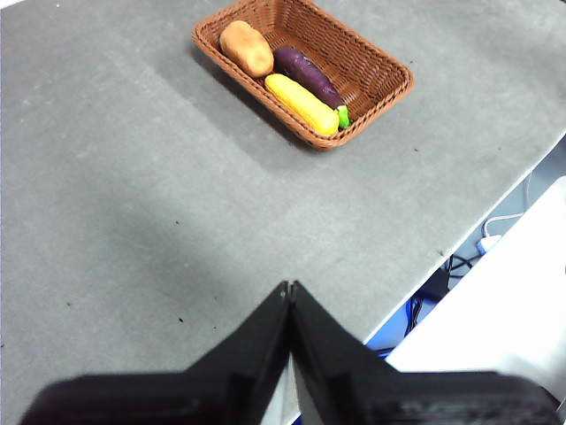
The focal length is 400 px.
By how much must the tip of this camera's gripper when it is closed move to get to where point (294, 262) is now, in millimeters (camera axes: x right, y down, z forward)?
(5, 32, 342)

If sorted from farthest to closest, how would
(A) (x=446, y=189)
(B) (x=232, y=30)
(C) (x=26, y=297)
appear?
(B) (x=232, y=30), (A) (x=446, y=189), (C) (x=26, y=297)

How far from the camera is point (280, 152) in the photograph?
0.55 m

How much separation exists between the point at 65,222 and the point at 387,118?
0.45m

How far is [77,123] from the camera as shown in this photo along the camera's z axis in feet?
1.83

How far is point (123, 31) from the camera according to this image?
25.59 inches

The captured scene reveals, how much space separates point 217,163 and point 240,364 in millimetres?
475

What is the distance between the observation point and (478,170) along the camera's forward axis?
1.815 ft

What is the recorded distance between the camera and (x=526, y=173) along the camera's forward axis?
556 millimetres

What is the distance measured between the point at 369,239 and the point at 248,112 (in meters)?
0.26

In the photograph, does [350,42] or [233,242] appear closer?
[233,242]

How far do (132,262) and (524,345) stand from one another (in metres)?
0.45

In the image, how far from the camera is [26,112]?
562 millimetres

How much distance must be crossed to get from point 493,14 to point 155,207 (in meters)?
0.68

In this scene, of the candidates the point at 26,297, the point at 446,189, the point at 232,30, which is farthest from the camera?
the point at 232,30

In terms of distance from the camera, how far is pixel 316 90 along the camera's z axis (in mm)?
555

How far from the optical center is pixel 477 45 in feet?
2.22

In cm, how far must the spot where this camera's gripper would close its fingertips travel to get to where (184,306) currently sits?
34.1

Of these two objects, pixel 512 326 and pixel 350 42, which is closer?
pixel 512 326

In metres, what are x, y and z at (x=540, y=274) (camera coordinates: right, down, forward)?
(0.304, 0.075, 0.488)

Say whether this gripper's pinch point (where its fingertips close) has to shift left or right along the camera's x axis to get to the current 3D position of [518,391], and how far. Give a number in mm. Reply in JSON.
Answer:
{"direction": "right", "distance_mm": 31}

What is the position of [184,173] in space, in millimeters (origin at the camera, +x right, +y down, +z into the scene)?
(-138, -53, 528)

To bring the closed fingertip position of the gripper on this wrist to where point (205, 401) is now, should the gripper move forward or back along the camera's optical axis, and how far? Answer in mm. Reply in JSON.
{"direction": "back", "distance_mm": 80}

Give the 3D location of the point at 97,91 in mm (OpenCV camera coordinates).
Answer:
(-279, -177, 587)

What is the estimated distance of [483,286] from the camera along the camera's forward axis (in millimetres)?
479

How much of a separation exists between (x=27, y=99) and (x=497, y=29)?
76.1 centimetres
